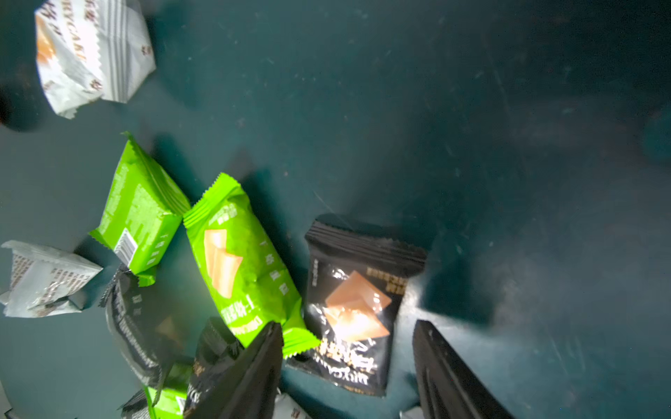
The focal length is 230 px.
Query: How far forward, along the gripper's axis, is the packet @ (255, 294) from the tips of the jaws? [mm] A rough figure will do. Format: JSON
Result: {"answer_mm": 12}
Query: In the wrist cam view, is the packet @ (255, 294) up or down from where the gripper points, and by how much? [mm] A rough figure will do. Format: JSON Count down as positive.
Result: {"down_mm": -9}
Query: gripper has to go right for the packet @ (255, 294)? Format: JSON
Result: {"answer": false}
